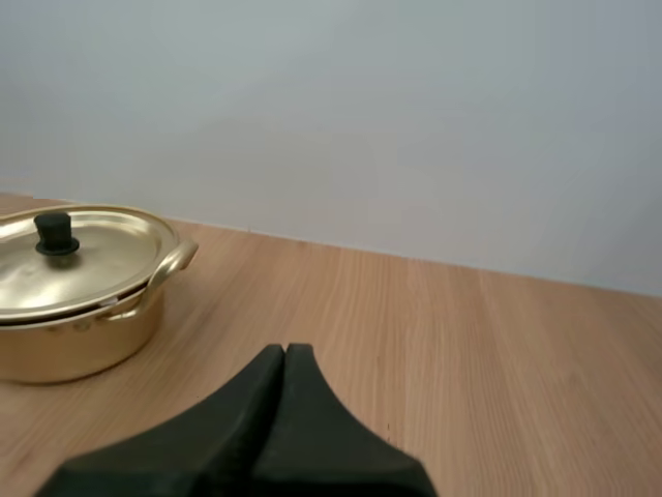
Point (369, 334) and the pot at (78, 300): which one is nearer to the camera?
the pot at (78, 300)

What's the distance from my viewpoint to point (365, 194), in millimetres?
463 millimetres

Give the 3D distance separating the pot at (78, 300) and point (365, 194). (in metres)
0.307 metres

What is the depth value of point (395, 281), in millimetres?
441 millimetres

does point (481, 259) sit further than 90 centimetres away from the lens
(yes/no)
no

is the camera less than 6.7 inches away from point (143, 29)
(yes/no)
no

